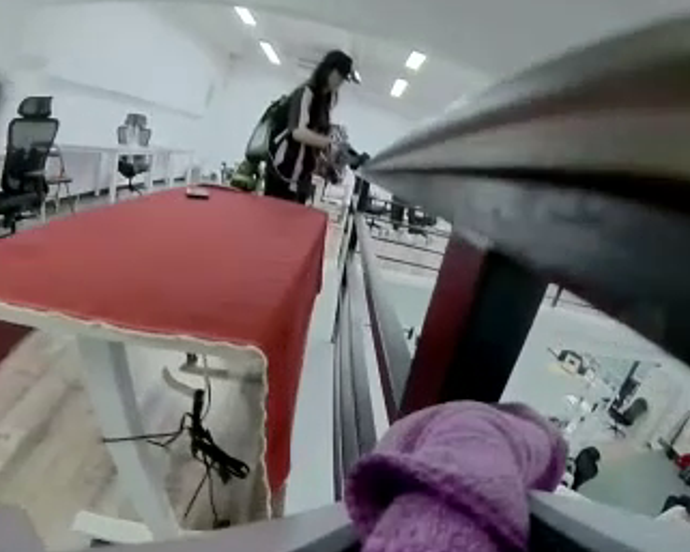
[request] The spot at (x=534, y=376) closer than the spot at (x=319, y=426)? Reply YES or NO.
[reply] NO
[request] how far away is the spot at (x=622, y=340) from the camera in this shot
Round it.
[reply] 10 feet from the camera.
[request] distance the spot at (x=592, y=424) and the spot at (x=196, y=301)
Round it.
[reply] Approximately 19 feet.
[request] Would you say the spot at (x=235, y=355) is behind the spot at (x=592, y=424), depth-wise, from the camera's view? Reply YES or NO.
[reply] NO
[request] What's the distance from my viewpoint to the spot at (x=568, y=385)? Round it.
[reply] The camera is 12 feet from the spot at (x=568, y=385).
